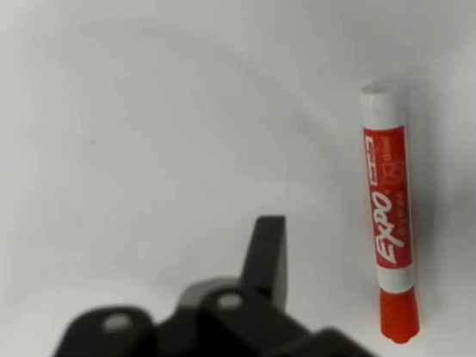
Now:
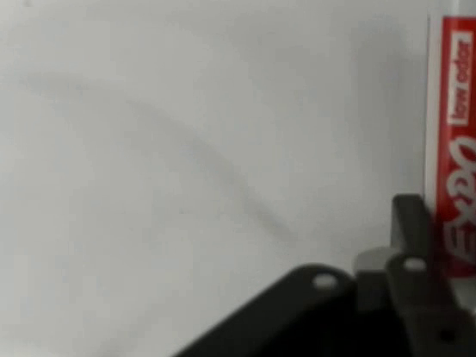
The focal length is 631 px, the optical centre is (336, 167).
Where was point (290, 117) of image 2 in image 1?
[300, 209]
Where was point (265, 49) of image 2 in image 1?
[275, 159]
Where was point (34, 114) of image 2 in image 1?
[99, 220]
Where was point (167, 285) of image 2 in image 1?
hidden
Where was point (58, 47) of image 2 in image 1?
[114, 170]
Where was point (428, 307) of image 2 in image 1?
on the gripper
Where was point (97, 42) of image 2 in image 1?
[144, 164]
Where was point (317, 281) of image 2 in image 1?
on the gripper
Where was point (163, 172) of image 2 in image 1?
[202, 256]
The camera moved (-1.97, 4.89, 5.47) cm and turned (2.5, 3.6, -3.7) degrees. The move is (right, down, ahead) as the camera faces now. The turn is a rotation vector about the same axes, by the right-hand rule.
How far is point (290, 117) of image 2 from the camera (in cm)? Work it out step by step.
Match in image 1: (300, 209)
Lens distortion: small
Without the rotation = (300, 209) rotated by (-2.5, -3.6, 3.7) degrees = (256, 233)
Shift in y = 233 - 117 = 116 px
Pixels from centre = 233 - 167 = 66 px
Depth = (focal length × move down - pixels from centre × move ahead) / shift = (631 × 4.89 - 66 × 5.47) / 116 = (3085.59 - 361.02) / 116 = 2724.57 / 116 = 23.5 cm
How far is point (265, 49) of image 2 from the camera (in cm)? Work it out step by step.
Match in image 1: (275, 159)
Lens distortion: small
Without the rotation = (275, 159) rotated by (-2.5, -3.6, 3.7) degrees = (234, 181)
Shift in y = 181 - 49 = 132 px
Pixels from centre = 181 - 167 = 14 px
Depth = (focal length × move down - pixels from centre × move ahead) / shift = (631 × 4.89 - 14 × 5.47) / 132 = (3085.59 - 76.58) / 132 = 3009.01 / 132 = 22.8 cm
